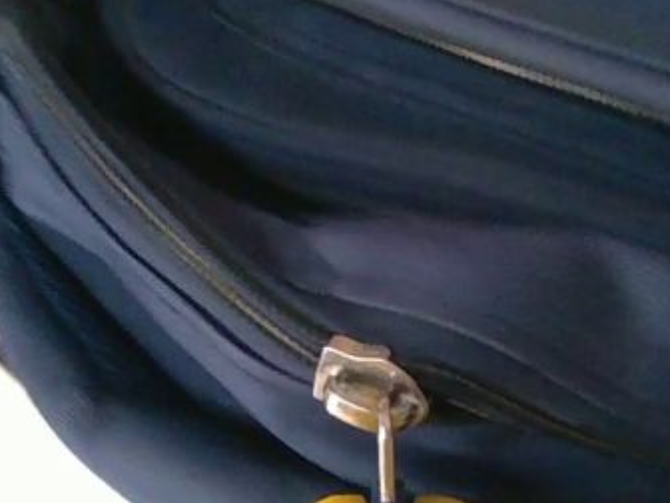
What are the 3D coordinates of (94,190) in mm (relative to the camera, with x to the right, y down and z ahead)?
(-44, -11, 147)

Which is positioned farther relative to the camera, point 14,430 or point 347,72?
point 14,430

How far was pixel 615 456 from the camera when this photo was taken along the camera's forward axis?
119mm

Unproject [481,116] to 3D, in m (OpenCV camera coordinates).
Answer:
(0.028, -0.026, 0.151)

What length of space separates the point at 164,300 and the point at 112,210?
0.02 metres

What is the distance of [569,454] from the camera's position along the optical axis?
12.0cm

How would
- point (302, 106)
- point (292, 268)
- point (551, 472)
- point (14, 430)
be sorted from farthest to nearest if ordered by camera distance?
1. point (14, 430)
2. point (302, 106)
3. point (292, 268)
4. point (551, 472)

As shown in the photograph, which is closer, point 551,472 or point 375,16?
point 551,472

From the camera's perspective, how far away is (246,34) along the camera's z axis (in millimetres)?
179

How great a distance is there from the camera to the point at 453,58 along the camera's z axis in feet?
0.51

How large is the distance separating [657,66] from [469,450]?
7.0 cm

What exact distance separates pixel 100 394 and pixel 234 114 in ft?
0.20

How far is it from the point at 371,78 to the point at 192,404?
0.245 feet

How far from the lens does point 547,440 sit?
0.12m

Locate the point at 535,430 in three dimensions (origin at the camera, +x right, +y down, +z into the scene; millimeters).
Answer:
(31, 28, 120)

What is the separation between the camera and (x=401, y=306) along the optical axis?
13.3cm

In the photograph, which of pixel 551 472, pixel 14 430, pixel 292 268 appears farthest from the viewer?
pixel 14 430

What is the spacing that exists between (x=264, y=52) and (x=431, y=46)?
39 millimetres

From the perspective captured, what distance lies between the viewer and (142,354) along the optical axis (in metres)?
0.16

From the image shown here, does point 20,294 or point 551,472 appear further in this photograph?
point 20,294

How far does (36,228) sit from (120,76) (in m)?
0.04

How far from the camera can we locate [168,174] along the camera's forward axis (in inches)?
5.77

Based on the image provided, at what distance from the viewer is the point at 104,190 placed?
0.14m
